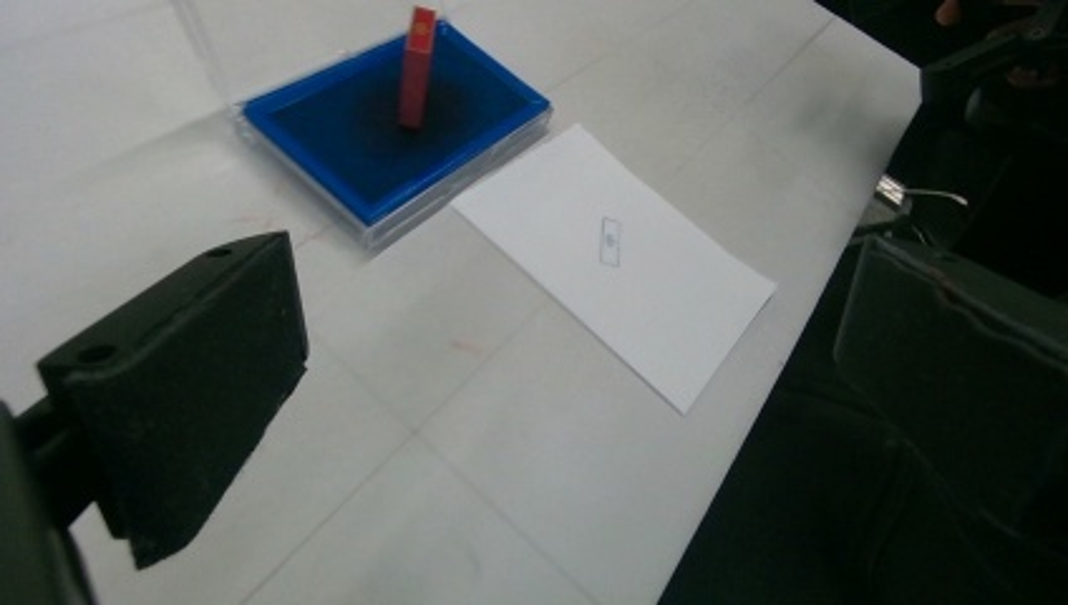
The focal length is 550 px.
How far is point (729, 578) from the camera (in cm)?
21.1
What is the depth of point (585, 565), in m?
0.198
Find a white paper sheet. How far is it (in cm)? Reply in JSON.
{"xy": [633, 268], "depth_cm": 27.8}
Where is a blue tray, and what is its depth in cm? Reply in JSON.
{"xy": [376, 162], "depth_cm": 24.8}
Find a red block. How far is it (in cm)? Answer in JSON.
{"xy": [421, 31], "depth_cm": 23.8}
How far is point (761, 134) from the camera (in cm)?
37.8
